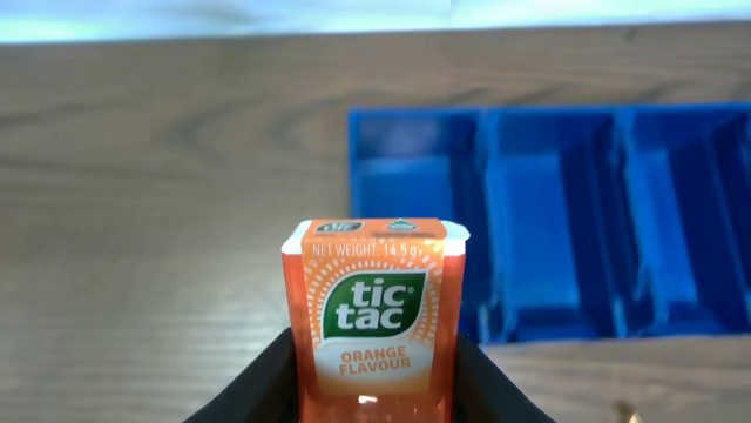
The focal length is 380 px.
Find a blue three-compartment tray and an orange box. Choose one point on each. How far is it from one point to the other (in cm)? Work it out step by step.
Blue three-compartment tray: at (595, 194), depth ≈ 29.2 cm
Orange box: at (373, 269), depth ≈ 6.9 cm
Offset across the image ≈ 17.7 cm
Depth offset = 29.2 - 6.9 = 22.3 cm
Straight-line distance = sqrt(offset across the image^2 + depth offset^2) = sqrt(17.7^2 + 22.3^2) = 28.5 cm
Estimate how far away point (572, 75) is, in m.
0.367
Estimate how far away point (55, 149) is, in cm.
34.0
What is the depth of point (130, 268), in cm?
31.9
